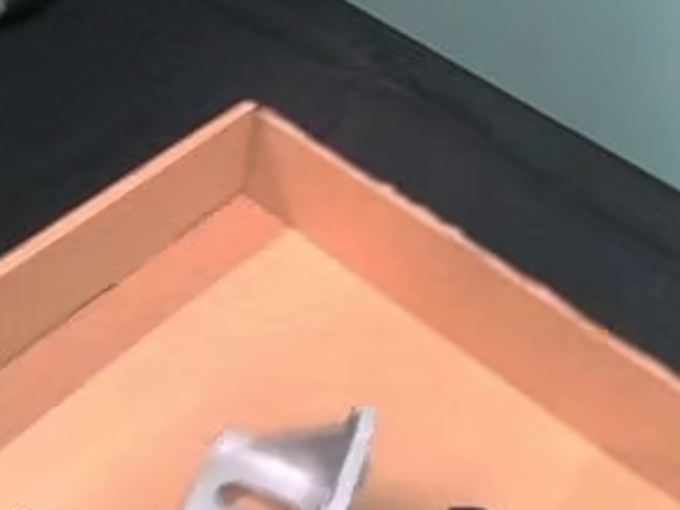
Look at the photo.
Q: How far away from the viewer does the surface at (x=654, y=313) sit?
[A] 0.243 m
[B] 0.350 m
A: [B] 0.350 m
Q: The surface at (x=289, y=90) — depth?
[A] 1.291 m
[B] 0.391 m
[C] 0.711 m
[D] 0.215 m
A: [B] 0.391 m
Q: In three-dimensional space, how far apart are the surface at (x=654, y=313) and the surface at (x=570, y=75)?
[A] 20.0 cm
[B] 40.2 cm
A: [B] 40.2 cm
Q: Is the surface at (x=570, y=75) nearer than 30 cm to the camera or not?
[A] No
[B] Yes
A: [A] No
